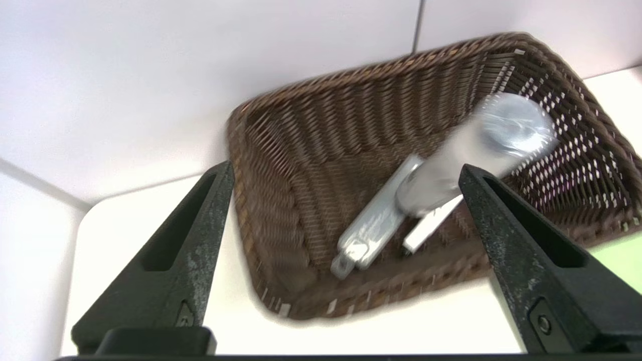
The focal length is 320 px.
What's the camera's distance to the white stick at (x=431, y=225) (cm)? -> ~30.3 centimetres
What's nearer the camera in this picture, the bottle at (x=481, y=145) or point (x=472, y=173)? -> Point (x=472, y=173)
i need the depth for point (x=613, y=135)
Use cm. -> ~24.3 centimetres
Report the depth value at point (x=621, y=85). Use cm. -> ~38.8 centimetres
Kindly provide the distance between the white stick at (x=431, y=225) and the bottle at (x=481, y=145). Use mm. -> ~137 millimetres
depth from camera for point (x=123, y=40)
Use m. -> ~0.225 metres
